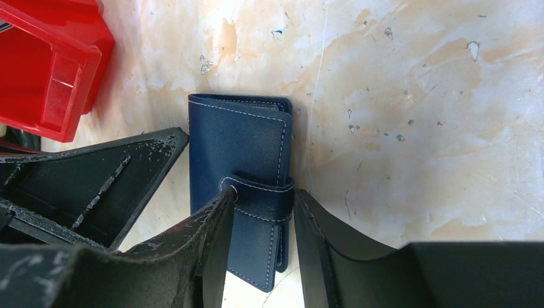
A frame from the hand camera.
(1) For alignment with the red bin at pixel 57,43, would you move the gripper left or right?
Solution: left
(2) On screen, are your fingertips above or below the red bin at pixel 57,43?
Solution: below
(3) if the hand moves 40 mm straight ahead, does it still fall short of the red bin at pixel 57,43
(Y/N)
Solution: Y
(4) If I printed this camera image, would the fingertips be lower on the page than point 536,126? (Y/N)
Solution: Y
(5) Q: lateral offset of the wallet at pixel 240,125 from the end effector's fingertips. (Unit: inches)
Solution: left 0.5 in
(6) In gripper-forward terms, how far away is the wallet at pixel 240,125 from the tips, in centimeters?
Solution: 2.5 cm
